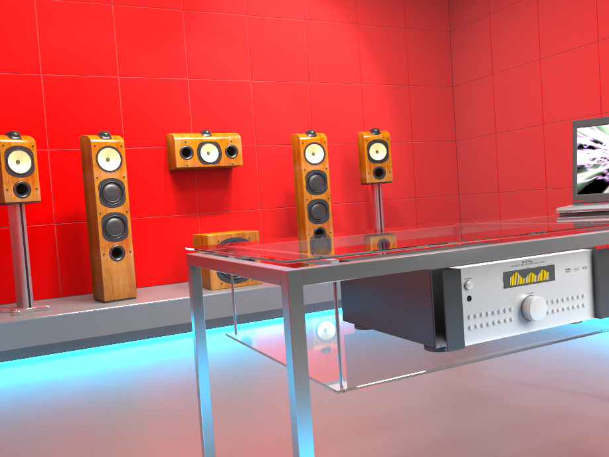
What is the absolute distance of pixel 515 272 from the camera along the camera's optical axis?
111cm

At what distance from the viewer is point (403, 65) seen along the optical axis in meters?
5.22

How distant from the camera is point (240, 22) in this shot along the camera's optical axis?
14.9ft

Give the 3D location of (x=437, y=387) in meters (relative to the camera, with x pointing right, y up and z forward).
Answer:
(0.53, -0.64, 2.36)

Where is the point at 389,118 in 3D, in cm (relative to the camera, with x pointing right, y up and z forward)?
(74, 96, 516)

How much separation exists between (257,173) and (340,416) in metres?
2.77

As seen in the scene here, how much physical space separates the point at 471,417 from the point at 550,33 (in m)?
3.48

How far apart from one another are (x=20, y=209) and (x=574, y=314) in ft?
10.3

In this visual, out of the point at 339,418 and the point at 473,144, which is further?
the point at 473,144

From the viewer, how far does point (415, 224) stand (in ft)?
17.3

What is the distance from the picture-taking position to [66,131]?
3.98 metres

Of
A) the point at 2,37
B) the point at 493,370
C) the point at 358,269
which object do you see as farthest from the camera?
the point at 2,37

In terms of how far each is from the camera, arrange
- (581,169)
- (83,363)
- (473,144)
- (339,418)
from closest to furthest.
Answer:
1. (581,169)
2. (339,418)
3. (83,363)
4. (473,144)

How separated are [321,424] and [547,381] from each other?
37.8 inches

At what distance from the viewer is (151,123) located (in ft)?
13.9

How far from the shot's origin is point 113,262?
11.8ft

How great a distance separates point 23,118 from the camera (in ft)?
12.7

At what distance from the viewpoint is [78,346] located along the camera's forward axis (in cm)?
347

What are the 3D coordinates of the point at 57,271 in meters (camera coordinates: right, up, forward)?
(-1.67, -0.29, 3.96)

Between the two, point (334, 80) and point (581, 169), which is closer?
point (581, 169)

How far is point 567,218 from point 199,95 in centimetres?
340

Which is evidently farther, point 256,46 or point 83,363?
point 256,46

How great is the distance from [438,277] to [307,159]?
3.23m
